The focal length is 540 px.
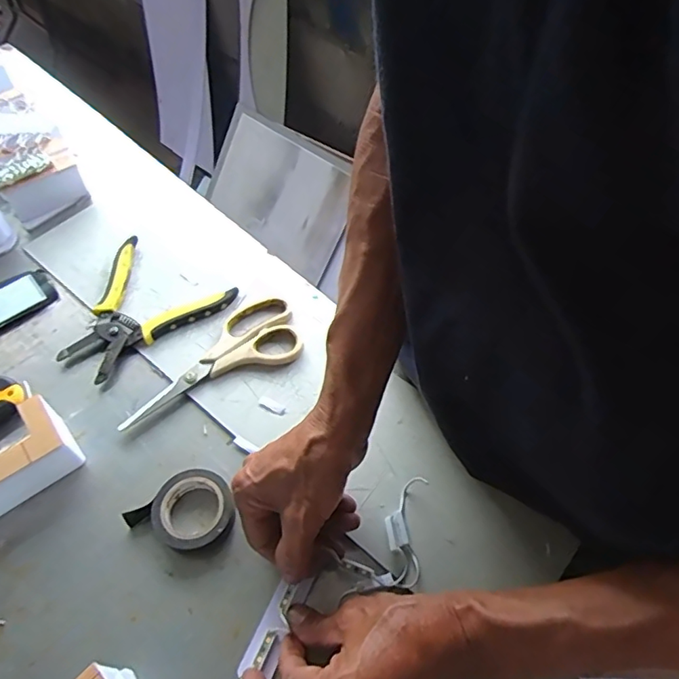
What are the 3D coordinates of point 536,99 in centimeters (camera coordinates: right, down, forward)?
(7.7, -9.3, 21.1)

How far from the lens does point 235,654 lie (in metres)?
0.377

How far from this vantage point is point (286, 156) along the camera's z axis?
4.687 feet

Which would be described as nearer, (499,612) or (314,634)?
(499,612)

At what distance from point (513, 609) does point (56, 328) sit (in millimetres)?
471

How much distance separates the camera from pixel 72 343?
517mm

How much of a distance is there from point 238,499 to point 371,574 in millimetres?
113

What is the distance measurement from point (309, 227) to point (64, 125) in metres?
0.802

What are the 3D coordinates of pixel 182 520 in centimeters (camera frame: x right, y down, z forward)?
(-12.4, 14.3, 42.9)

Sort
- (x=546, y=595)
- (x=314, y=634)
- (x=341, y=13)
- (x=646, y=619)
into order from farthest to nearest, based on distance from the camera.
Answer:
(x=341, y=13) > (x=314, y=634) > (x=546, y=595) > (x=646, y=619)

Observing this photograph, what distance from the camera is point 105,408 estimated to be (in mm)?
488

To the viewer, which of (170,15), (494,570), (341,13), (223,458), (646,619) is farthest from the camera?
(170,15)

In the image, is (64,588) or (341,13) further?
(341,13)

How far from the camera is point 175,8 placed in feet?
4.934

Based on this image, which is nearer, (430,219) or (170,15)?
(430,219)

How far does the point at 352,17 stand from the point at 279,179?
42.3 centimetres

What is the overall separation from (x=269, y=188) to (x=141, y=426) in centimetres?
110.5

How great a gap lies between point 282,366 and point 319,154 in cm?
100.7

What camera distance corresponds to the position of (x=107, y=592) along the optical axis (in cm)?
40.2

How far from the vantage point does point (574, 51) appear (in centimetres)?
18.9

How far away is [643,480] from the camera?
25.2 centimetres

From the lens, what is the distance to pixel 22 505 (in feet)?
1.437

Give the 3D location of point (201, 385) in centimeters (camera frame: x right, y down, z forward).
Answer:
(-12.6, 4.2, 49.3)
